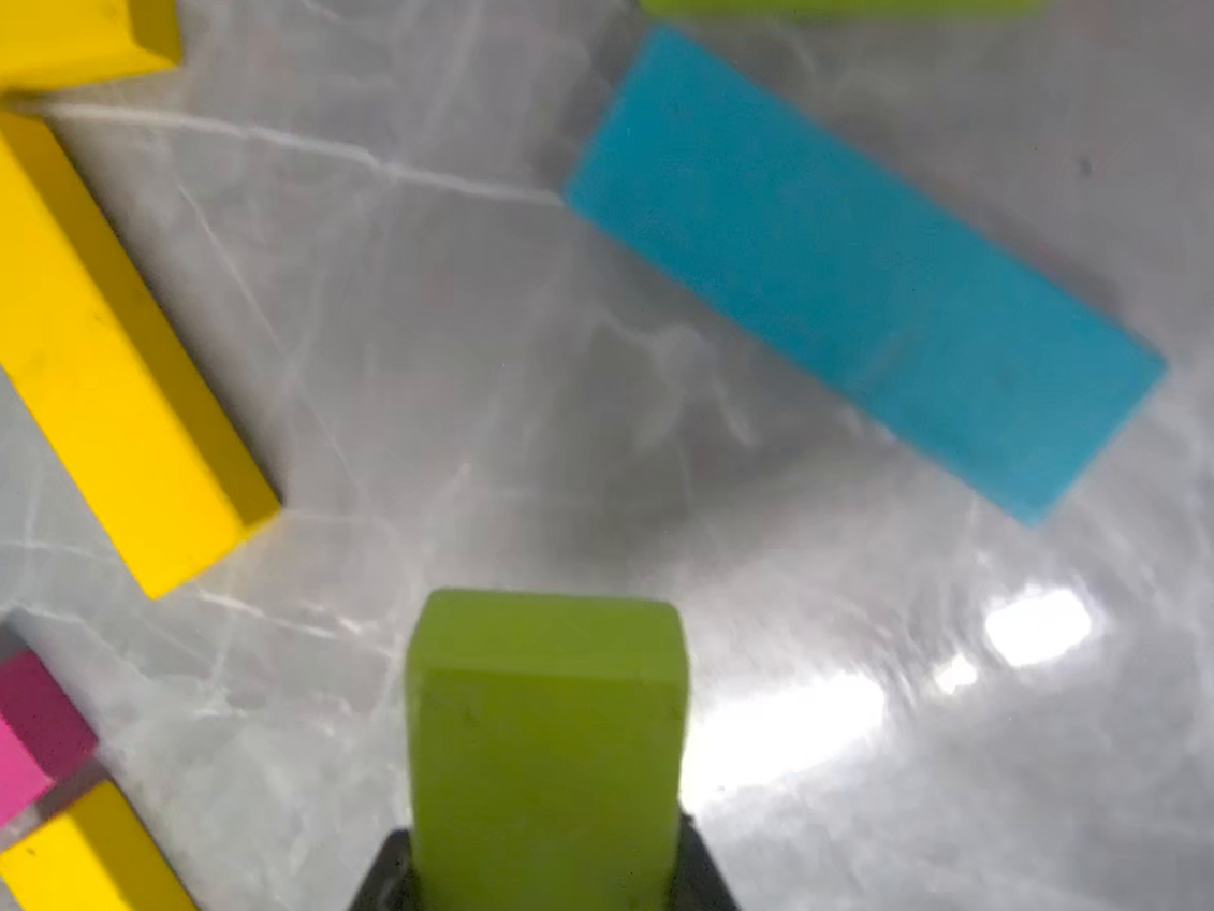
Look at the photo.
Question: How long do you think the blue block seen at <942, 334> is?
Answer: 8.7 centimeters

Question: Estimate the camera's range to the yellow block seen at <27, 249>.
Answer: 14.1 centimeters

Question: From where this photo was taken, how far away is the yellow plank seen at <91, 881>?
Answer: 17.2 centimeters

